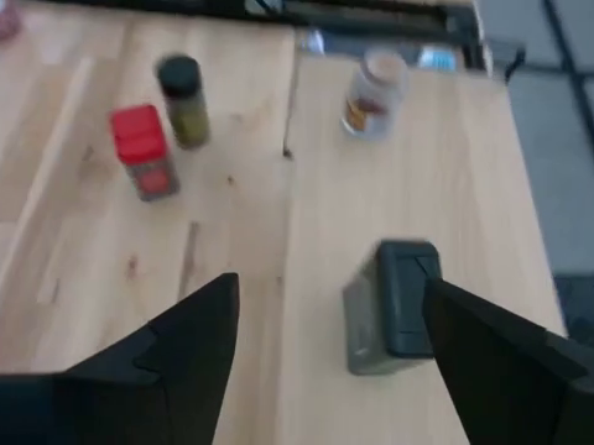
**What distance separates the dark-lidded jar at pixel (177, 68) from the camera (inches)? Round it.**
16 in

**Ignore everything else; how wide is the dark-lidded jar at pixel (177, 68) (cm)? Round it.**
4 cm

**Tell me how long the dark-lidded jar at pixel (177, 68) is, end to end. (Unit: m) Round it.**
0.11 m

